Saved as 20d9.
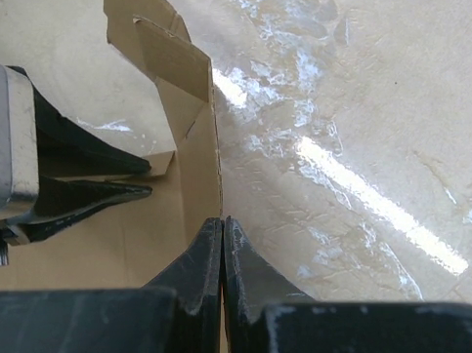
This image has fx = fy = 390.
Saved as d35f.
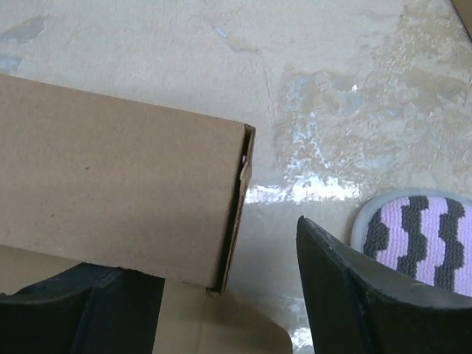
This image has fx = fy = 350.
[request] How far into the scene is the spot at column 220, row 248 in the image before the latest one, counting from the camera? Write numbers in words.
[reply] Eleven centimetres
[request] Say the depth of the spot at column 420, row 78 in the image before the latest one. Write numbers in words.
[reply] Twenty-seven centimetres
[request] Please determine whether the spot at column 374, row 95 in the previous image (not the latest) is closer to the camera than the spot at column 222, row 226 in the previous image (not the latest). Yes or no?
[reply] No
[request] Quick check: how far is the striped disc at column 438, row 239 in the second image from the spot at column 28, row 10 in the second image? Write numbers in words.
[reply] Twenty-seven centimetres
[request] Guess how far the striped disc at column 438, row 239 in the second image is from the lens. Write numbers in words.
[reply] Seventeen centimetres
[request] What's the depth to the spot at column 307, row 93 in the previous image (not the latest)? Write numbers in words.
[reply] Twenty-eight centimetres
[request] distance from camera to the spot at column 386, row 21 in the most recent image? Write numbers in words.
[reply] Twenty-one centimetres
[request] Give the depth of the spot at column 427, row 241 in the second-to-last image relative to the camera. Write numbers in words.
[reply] Twenty-six centimetres
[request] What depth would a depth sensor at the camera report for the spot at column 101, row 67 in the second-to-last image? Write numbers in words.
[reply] Thirty centimetres
